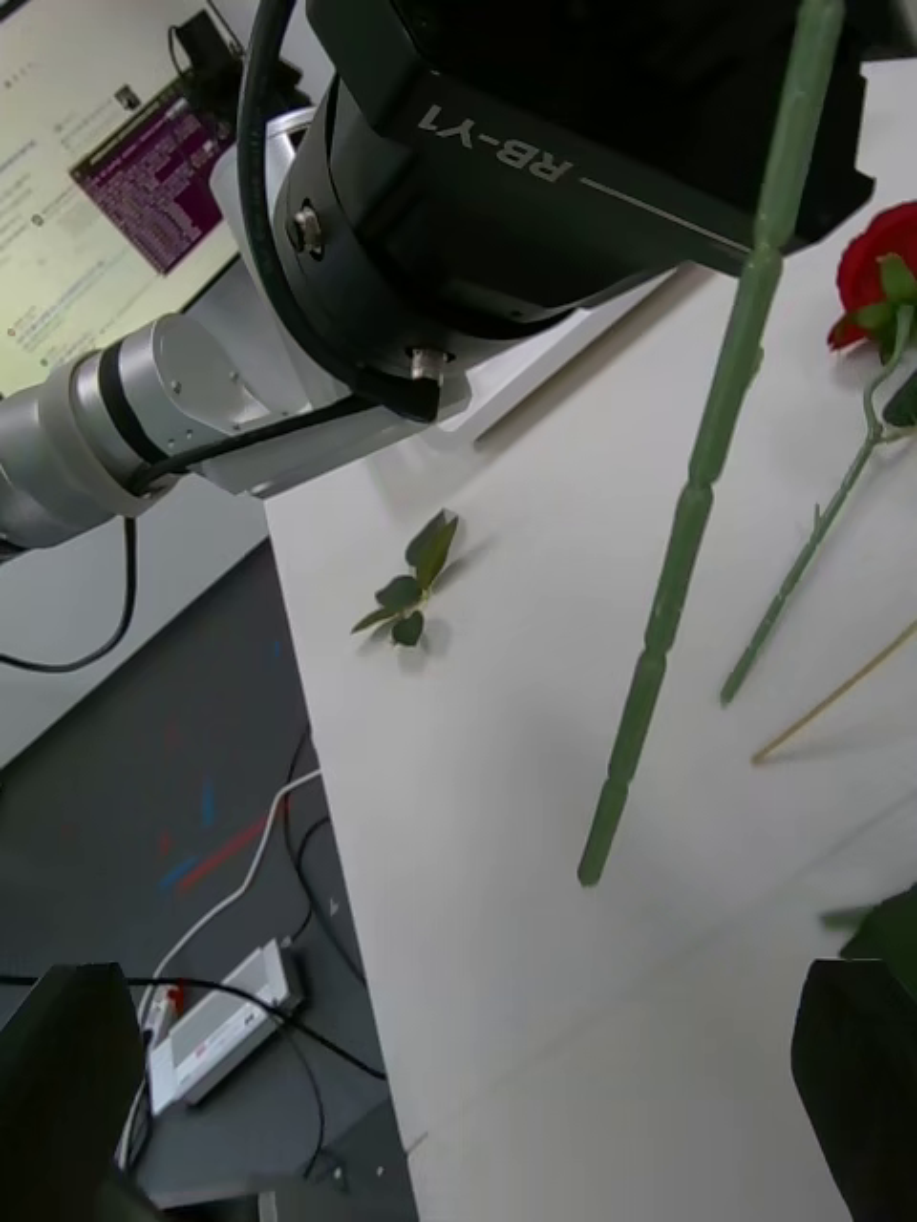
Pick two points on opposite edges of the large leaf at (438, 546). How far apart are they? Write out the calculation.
Real size ~ 5.7 cm
Edges: (421, 582), (453, 517)
Size in pixels = sqrt((453 - 421)**2 + (582 - 517)**2) = 72 px
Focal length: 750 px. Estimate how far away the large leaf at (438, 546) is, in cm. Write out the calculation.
Depth = focal length * real size / size in pixels = 750 * 5.7 / 72 = 59.4 cm
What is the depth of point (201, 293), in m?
1.894
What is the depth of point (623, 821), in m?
0.373
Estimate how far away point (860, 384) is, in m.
0.451
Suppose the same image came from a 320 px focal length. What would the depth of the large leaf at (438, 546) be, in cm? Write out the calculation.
Depth = focal length * real size / size in pixels = 320 * 5.7 / 72 = 25.3 cm
